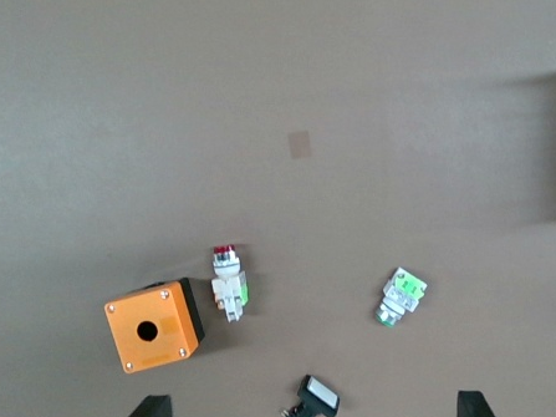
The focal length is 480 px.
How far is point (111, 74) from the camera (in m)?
0.537
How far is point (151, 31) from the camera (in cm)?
53.5
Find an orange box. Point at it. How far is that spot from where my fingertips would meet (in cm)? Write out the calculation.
Where the fingertips would meet: at (318, 404), depth ≈ 16.4 cm
Orange box: at (154, 321), depth ≈ 50.0 cm
Forward = object depth − fingertip depth = 50.0 − 16.4 = 33.6 cm
Right of the fingertips ≈ -19.1 cm
Down from the fingertips ≈ 4.2 cm
Total distance = √(forward² + right² + down²) = √(33.6² + (-19.1)² + 4.2²) = 38.9 cm
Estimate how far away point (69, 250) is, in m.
0.553
